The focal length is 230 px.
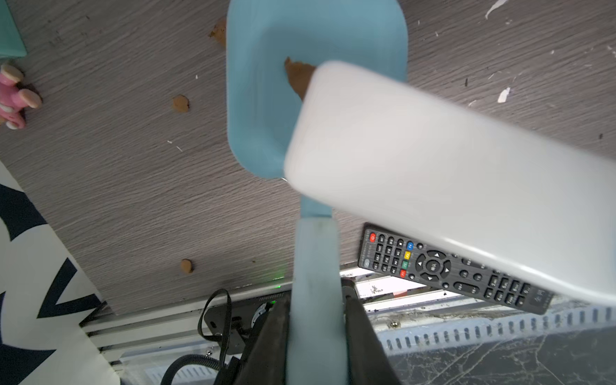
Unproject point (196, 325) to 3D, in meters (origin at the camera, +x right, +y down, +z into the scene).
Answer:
(-0.147, 0.164, 0.317)

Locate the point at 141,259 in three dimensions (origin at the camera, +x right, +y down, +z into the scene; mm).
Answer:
(-203, 77, 293)

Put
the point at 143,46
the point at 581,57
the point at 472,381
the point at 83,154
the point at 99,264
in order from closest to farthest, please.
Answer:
the point at 581,57 < the point at 143,46 < the point at 83,154 < the point at 472,381 < the point at 99,264

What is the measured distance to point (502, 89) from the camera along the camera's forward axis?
0.582 feet

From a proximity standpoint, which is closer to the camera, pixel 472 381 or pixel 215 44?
pixel 215 44

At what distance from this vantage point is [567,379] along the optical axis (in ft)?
0.865

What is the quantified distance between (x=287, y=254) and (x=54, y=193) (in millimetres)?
278

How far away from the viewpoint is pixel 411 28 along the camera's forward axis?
17.1 cm

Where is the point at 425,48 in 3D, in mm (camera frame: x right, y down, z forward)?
(91, -105, 175)

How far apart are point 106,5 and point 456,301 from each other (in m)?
0.419

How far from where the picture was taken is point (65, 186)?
0.269 meters

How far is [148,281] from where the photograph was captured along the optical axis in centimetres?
30.4

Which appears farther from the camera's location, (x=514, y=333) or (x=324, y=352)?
(x=514, y=333)

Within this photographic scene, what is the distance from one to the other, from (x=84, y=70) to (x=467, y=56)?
0.335 meters

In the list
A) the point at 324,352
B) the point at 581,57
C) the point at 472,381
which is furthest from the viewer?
the point at 472,381

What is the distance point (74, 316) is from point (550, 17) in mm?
607

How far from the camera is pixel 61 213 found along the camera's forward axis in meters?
0.284

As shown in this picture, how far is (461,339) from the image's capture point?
264mm

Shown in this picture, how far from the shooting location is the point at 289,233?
0.250 meters

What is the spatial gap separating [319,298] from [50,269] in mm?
437

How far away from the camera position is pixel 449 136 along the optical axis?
59 millimetres

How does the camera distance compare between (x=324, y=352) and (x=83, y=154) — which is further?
(x=83, y=154)

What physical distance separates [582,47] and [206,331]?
45.3 cm
